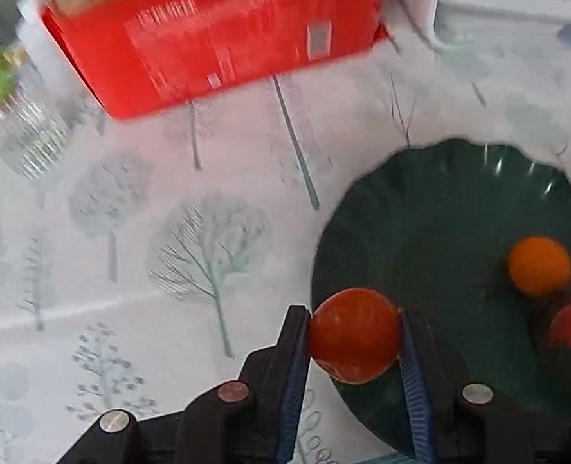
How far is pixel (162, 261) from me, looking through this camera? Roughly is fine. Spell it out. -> twenty-nine centimetres
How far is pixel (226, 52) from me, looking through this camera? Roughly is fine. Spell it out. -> thirty-one centimetres
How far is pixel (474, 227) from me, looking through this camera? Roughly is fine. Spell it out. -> twenty-seven centimetres
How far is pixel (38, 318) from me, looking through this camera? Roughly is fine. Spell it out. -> twenty-eight centimetres
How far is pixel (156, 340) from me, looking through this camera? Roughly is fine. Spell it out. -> twenty-seven centimetres
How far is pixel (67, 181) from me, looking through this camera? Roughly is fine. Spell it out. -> thirty-four centimetres
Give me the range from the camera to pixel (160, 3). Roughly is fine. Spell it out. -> twenty-four centimetres
